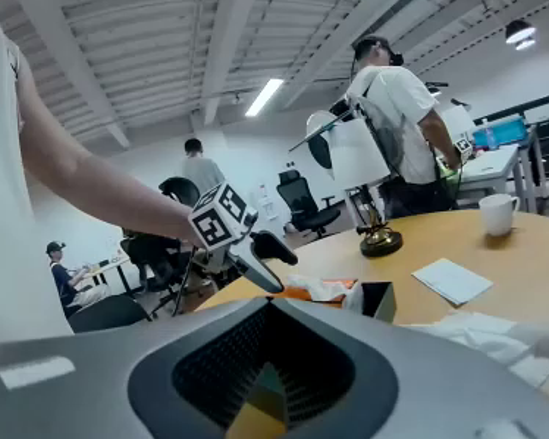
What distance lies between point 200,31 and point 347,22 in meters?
2.11

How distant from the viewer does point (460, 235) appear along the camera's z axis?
1.634 ft

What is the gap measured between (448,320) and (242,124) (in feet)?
14.81

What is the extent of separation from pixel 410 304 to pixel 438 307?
5.4cm

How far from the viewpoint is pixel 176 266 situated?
2391 mm

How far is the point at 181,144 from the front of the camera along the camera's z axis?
12.555 ft

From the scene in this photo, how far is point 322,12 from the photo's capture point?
223.3cm

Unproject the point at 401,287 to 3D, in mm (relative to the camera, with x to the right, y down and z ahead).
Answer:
(271, 151, 434)

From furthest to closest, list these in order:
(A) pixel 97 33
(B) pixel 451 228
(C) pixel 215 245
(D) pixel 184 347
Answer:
(A) pixel 97 33 → (B) pixel 451 228 → (C) pixel 215 245 → (D) pixel 184 347

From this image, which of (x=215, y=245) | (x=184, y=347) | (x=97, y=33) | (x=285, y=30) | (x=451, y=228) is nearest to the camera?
(x=184, y=347)

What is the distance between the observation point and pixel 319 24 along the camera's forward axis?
2470mm

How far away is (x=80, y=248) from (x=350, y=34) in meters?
5.55

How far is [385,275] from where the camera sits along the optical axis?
51.0 centimetres

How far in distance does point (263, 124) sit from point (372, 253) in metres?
4.26

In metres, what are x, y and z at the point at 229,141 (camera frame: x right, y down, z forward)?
(-0.878, -1.501, 4.069)

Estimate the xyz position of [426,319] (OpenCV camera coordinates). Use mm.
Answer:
(248, 171, 312)

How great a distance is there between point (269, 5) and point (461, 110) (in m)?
2.38

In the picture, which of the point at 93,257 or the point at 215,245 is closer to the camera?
the point at 215,245

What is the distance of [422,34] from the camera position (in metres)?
2.74

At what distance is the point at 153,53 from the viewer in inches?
81.76

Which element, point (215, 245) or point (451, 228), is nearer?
point (215, 245)

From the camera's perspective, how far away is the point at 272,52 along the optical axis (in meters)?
2.88

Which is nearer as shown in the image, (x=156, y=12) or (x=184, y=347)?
(x=184, y=347)
